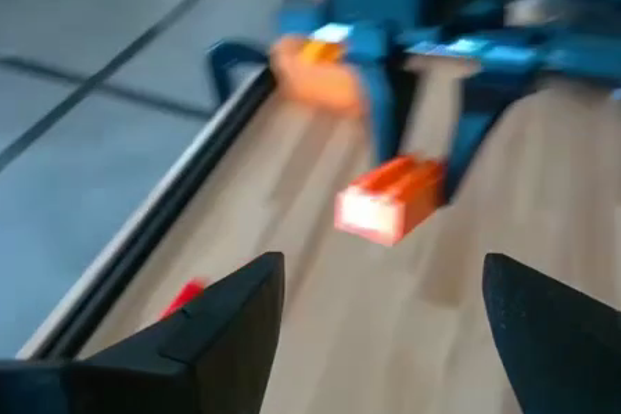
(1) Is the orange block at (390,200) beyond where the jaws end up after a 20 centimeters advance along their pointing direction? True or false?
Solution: false
